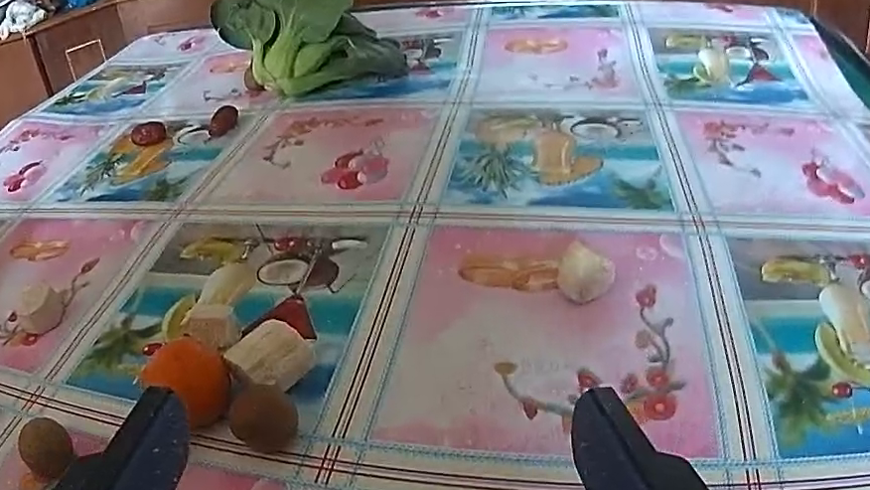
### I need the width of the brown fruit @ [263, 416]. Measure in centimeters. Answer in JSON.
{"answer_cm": 2.3}

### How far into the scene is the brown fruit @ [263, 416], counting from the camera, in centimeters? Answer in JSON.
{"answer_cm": 19.5}

